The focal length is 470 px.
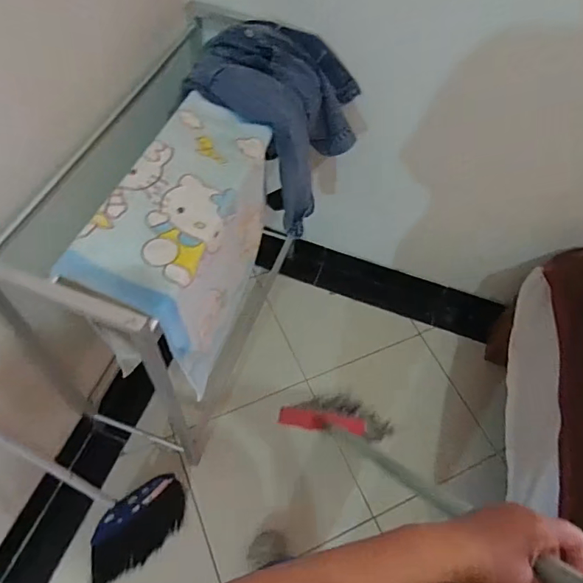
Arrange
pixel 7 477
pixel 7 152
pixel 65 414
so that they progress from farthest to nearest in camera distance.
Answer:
pixel 65 414 → pixel 7 477 → pixel 7 152

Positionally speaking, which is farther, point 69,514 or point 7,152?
point 69,514

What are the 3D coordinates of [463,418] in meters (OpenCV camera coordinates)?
(0.490, 0.361, 1.340)

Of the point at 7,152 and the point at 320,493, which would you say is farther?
the point at 320,493

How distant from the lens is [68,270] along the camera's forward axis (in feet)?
2.083

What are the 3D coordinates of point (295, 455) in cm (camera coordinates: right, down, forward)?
(1.2, 42.7, 122.7)

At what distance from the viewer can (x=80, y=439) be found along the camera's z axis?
1.174m

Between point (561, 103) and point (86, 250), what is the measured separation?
0.974 meters

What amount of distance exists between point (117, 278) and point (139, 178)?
0.585 ft

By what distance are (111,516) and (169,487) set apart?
0.137 m

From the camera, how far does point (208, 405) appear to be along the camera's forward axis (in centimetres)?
122.2

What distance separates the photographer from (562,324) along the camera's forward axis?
1.037 metres

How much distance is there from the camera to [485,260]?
52.29 inches

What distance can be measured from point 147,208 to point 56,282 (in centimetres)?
17.5

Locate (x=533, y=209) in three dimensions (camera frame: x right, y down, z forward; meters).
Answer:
(0.605, -0.204, 1.169)

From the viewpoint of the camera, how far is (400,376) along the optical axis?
142.0 cm

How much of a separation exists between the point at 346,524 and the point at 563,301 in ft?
2.424

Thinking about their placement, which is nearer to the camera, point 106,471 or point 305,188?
point 305,188

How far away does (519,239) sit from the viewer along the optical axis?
4.061ft

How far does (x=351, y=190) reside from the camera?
4.519 feet

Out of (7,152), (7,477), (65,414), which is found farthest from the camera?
(65,414)

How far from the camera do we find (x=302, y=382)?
137.7 cm

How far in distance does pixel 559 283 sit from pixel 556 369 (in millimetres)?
197
